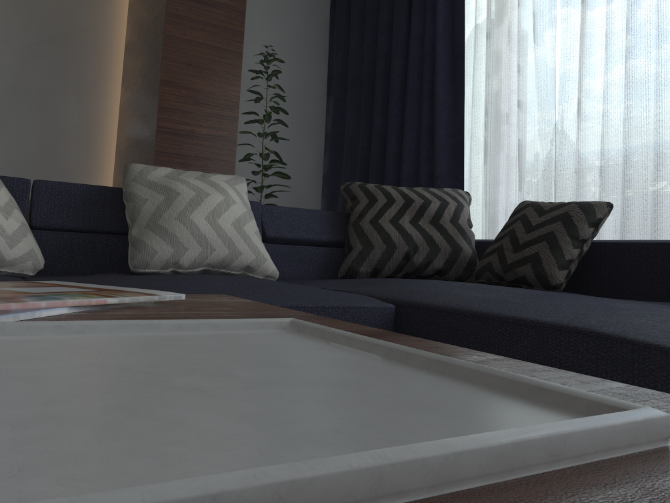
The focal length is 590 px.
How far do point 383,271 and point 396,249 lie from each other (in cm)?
10

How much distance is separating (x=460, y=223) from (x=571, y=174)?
33.6 inches

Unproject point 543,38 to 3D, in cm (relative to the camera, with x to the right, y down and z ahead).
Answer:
(110, -113, 304)

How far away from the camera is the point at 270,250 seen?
7.57 feet

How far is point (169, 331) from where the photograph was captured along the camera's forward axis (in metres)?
0.42

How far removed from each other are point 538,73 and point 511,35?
326mm

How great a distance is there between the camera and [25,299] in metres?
0.51

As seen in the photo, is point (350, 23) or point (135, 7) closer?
point (135, 7)

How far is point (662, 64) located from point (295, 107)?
110 inches

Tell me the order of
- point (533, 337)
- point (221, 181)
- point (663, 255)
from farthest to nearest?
point (221, 181)
point (663, 255)
point (533, 337)

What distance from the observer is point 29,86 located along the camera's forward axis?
375 centimetres

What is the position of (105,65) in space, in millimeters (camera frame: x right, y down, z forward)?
(-1601, -1294, 3993)

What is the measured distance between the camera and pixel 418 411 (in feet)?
0.78

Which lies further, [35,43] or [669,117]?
[35,43]

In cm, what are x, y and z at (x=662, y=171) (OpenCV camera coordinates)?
(139, -34, 248)

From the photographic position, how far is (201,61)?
3.16 metres

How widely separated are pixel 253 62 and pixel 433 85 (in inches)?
59.5

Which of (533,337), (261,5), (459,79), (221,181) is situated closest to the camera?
(533,337)

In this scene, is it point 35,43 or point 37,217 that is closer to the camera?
point 37,217

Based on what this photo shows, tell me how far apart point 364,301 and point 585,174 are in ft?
5.73

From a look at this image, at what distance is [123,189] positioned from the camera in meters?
1.97

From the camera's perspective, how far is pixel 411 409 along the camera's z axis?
0.24 metres

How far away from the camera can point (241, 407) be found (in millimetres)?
230
